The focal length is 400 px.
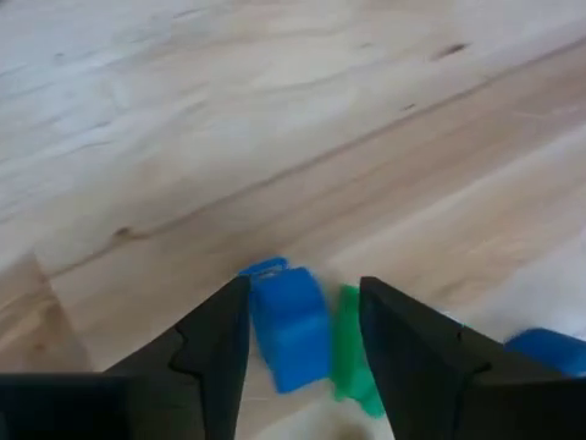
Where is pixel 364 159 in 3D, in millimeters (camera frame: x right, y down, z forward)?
(25, -21, 140)

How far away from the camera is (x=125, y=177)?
0.365 feet

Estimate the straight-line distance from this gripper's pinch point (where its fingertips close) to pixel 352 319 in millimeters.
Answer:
29

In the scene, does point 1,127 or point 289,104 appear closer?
point 1,127

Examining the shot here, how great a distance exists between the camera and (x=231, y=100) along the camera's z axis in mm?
121

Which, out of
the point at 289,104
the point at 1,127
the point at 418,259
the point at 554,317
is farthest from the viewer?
the point at 554,317

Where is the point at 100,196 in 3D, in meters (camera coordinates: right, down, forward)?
(-0.055, -0.007, 0.109)

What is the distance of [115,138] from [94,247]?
32mm

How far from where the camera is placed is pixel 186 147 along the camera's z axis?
11.7 centimetres

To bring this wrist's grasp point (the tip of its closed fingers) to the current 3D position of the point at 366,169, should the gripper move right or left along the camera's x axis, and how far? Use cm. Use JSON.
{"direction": "right", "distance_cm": 2.2}

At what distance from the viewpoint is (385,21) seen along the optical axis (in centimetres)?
13.8

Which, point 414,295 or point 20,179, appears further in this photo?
point 414,295

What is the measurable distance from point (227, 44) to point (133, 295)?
0.080 meters

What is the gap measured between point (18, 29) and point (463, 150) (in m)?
0.150

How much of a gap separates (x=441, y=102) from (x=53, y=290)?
0.472 feet

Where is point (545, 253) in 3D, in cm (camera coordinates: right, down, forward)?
(10.9, 1.5, 17.7)

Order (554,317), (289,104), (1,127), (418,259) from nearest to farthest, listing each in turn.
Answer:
(1,127) < (289,104) < (418,259) < (554,317)

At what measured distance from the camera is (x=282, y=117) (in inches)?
5.01

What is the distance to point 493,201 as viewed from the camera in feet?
0.535

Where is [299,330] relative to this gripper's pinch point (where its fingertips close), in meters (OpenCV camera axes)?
(-0.002, 0.011, 0.002)

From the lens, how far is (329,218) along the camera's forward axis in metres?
0.136

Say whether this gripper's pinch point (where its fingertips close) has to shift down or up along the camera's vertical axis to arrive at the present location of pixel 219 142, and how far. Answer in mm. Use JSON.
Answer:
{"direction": "up", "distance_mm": 44}

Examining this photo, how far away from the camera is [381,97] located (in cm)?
14.0

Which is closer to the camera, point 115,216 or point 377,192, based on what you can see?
point 115,216

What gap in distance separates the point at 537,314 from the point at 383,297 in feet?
0.409

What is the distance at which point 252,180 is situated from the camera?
12.5 cm

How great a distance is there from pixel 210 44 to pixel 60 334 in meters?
0.095
